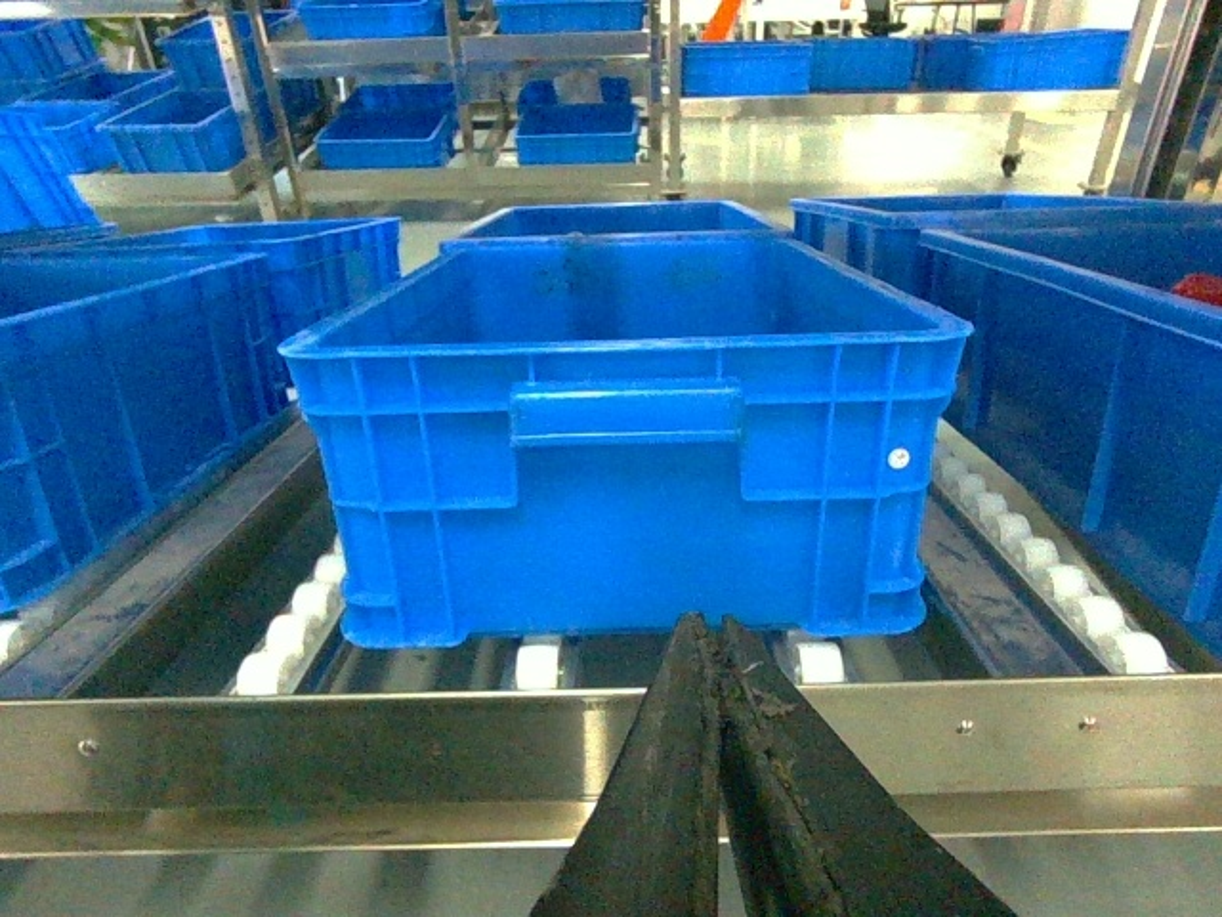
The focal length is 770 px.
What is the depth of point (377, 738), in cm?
35.3
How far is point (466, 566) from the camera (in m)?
0.384
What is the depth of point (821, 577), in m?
0.388
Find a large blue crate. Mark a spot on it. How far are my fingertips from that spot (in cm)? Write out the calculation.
Where the fingertips would meet: pixel (692, 649), depth ≈ 10.1 cm
Large blue crate: pixel (583, 434), depth ≈ 33.7 cm
Forward = object depth − fingertip depth = 33.7 − 10.1 = 23.6 cm
Right of the fingertips ≈ -2.7 cm
Down from the fingertips ≈ -4.1 cm
Total distance = √(forward² + right² + down²) = √(23.6² + (-2.7)² + (-4.1)²) = 24.1 cm
